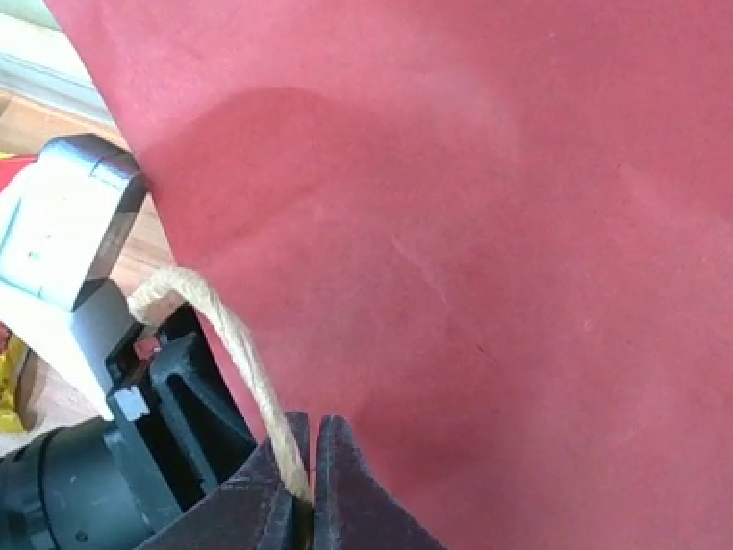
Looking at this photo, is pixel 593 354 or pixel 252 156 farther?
pixel 252 156

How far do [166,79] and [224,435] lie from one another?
0.321 feet

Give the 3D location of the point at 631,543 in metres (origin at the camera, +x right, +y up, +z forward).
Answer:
(0.056, -0.056, 0.154)

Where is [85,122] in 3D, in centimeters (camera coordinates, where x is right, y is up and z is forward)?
(-13.2, 7.1, 35.3)

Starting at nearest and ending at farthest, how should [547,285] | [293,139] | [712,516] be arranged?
[712,516] → [547,285] → [293,139]

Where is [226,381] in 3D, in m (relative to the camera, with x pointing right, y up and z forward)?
(-0.035, -0.027, 0.185)

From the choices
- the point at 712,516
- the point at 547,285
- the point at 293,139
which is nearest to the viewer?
the point at 712,516

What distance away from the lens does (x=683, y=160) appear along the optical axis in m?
0.185

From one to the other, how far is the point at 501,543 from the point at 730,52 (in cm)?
13.4

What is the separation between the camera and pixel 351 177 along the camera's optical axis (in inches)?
7.57

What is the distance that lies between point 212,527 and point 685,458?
0.114 m

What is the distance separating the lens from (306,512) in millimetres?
96

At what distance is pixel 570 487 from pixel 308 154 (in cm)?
10.3

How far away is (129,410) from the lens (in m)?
0.189

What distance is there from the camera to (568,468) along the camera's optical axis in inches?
6.33

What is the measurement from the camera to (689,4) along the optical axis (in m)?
0.199

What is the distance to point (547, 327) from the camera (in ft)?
0.568

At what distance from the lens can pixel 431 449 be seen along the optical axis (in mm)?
164

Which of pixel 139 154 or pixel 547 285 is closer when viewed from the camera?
pixel 547 285

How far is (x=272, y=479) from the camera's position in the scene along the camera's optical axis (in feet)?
0.338
